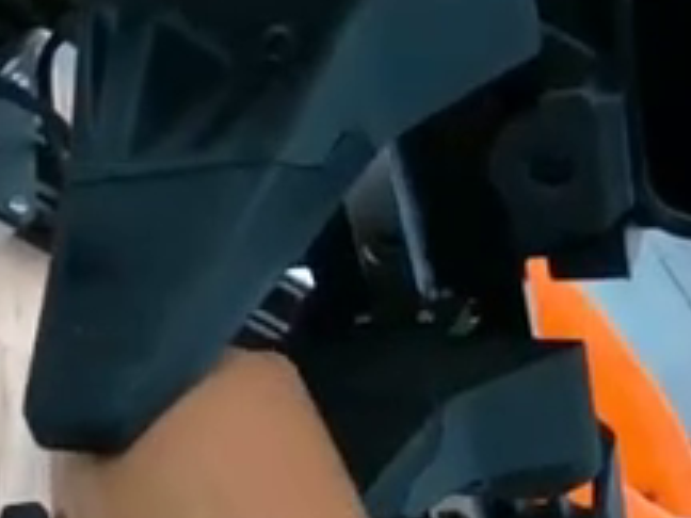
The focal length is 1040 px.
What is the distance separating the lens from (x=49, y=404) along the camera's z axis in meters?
0.10

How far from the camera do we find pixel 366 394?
0.498ft

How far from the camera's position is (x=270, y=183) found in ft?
0.37

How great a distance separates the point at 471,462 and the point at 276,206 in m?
0.06

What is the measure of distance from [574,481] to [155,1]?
0.322 feet

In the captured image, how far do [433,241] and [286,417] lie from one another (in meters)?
0.08

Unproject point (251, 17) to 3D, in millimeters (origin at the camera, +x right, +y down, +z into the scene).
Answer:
(-13, -31, 141)

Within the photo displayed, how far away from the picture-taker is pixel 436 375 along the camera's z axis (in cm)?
15.6

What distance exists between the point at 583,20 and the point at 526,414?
0.189 feet

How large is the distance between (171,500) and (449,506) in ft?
0.37

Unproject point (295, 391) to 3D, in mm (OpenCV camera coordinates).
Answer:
(-5, 14, 107)

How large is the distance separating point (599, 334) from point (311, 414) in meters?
0.48

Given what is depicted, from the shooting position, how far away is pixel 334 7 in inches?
4.96

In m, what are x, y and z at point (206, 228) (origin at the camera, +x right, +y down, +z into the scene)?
(-0.015, -0.003, 0.109)

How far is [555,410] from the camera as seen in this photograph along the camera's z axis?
0.16m

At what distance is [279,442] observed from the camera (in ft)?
0.32

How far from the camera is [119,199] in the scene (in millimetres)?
117

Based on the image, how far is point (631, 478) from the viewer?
535mm
